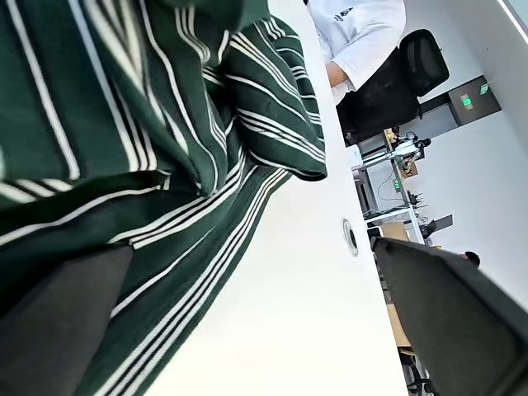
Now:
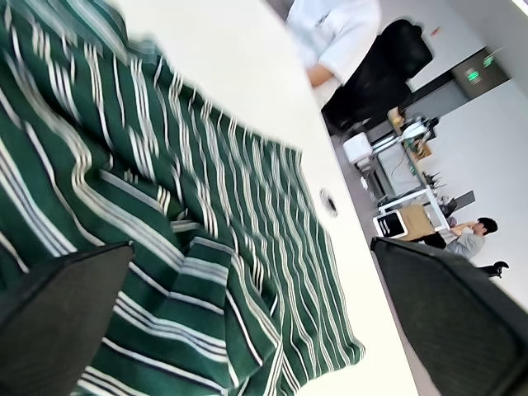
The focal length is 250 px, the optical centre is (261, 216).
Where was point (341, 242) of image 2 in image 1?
[362, 285]
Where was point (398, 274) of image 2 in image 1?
on the gripper
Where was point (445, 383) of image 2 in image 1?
on the gripper
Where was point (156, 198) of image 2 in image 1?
moved
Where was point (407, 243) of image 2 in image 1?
on the gripper
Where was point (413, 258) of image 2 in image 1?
on the gripper
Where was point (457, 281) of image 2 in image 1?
on the gripper
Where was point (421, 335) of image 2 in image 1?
on the gripper
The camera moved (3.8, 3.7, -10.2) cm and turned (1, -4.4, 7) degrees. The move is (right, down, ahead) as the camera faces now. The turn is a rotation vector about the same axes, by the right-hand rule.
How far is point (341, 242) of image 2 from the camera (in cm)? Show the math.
In image 1: (362, 285)
Lens distortion: small
With the camera's turn undone = (362, 285) rotated by (-1, 4.4, -7) degrees = (394, 278)
Disparity in x = 394 − 341 = 53 px
Pixels from centre = 394 − 261 = 133 px
Depth = (focal length × move right − pixels from centre × move ahead) / disparity = (250 × 3.8 − 133 × (-10.2)) / 53 = (950 − (-1356.6)) / 53 = 2306.6 / 53 = 43.5 cm
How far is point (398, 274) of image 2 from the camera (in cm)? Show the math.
In image 1: it moves with the camera, so can't triangulate
Depth by eye ≈ 8.1 cm
